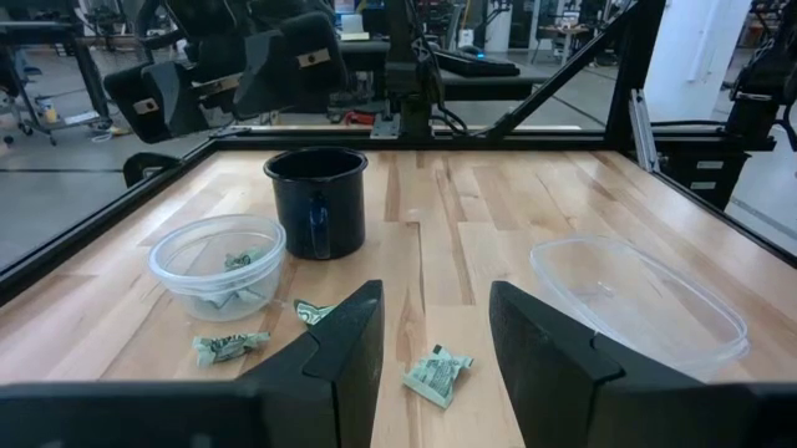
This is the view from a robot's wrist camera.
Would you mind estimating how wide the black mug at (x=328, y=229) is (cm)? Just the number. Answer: 8.6
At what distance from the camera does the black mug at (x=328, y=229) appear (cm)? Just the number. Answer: 40.5
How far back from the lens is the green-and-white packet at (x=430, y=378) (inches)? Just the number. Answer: 11.0
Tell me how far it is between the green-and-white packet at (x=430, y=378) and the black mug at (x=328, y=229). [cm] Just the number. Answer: 18.8
